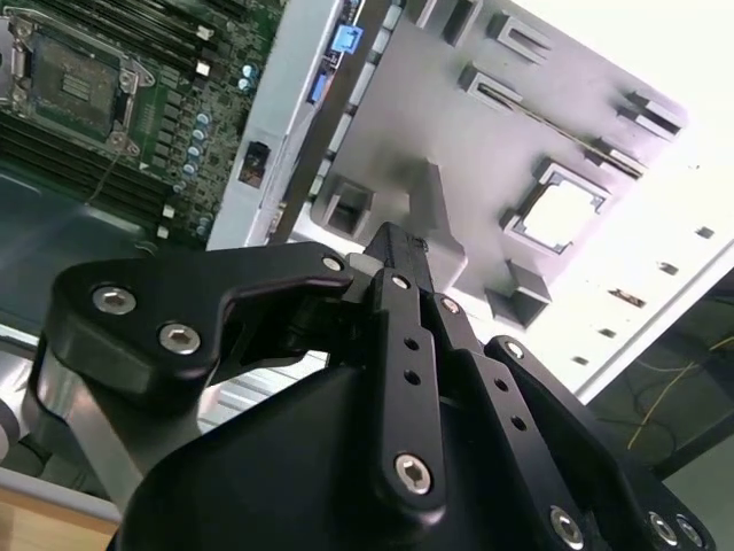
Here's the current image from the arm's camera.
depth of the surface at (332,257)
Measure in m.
0.116m
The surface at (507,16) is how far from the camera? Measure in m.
0.282m
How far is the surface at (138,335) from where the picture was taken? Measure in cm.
6.7cm
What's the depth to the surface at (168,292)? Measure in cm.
7.9cm
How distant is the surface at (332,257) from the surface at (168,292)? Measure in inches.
1.8in
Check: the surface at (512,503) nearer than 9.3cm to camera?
yep
